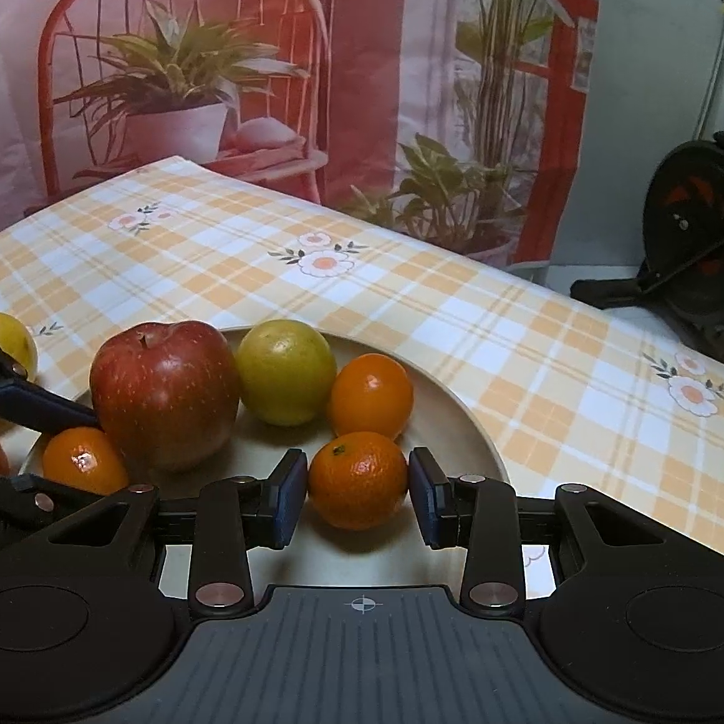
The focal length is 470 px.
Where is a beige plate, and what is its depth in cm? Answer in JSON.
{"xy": [391, 553], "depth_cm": 16.3}
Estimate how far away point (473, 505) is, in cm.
9.9
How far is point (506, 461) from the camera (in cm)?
20.2
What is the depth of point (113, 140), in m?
0.532
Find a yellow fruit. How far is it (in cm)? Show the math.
Position in the image: (287, 365)
Endpoints: (279, 319), (296, 425)
Span in the image = sqrt((296 - 279)^2 + (425 - 319)^2) = 107 px
Actual span ≈ 4.6 cm
Distance = focal length * actual span / span in the image = 470 * 4.6 / 107 = 20.2 cm
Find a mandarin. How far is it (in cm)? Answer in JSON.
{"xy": [356, 486], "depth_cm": 13.3}
